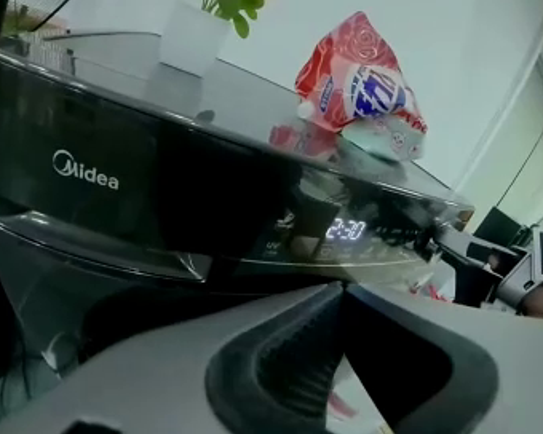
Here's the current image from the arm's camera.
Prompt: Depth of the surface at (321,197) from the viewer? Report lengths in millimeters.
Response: 183

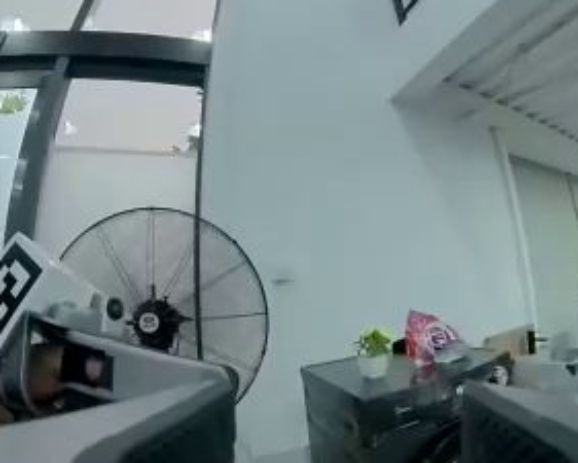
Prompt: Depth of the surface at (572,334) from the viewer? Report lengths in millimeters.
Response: 2304

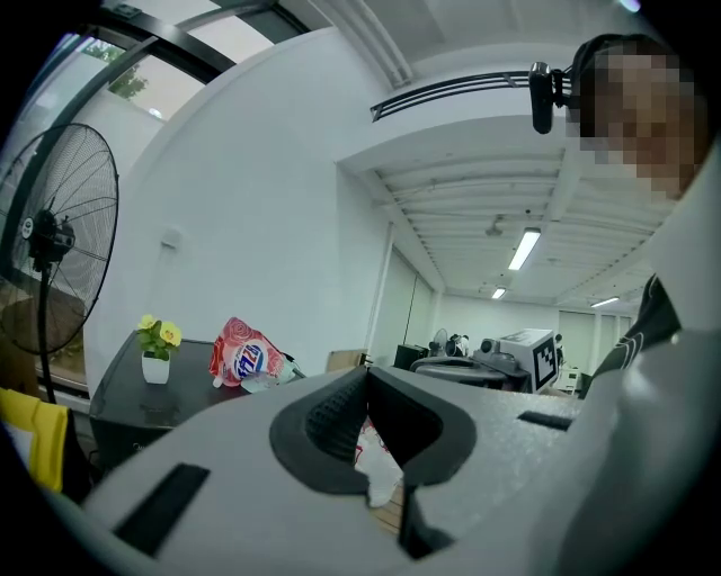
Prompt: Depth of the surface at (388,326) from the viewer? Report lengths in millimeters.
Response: 2743

